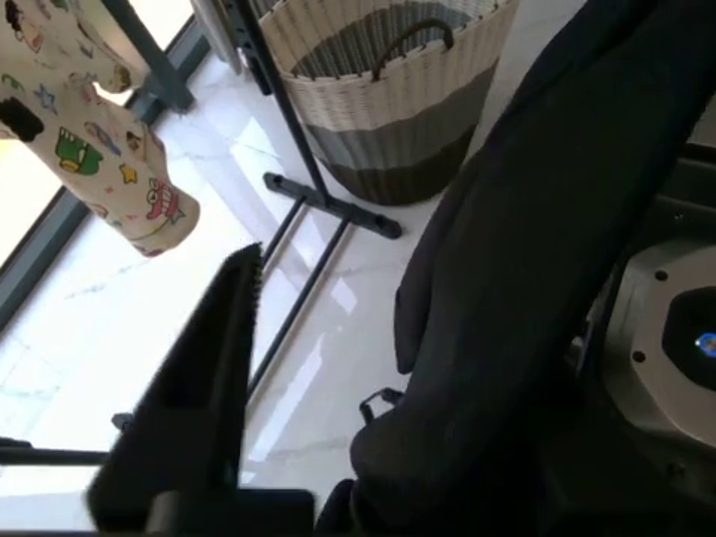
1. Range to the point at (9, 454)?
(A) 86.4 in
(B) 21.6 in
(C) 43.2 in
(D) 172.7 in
B
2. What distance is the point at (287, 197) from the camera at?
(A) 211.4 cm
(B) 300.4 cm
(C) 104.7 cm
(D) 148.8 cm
C
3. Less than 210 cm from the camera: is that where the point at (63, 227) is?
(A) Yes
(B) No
A
